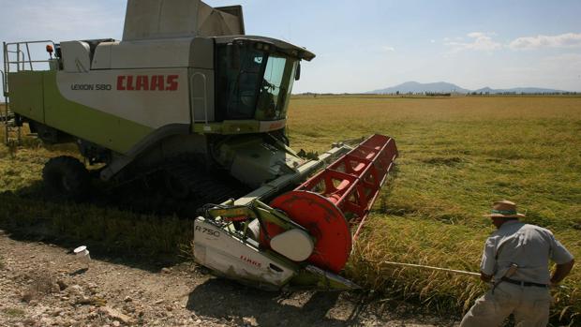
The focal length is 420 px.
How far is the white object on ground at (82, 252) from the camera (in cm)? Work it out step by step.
Endpoints: (79, 246), (87, 262)
Real span: about 18.4 cm
Span in the image = sqrt((87 - 79)^2 + (262 - 246)^2) = 18 px
Distance from the camera = focal length * real span / span in the image = 420 * 18.4 / 18 = 429.3 cm
